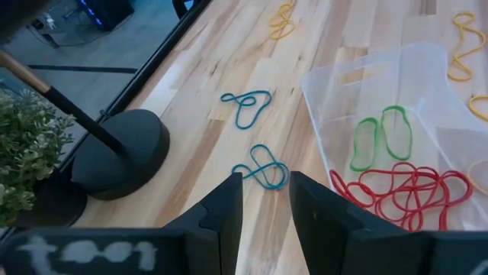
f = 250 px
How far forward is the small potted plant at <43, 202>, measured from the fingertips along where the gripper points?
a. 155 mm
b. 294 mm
a
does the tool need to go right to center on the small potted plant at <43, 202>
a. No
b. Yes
a
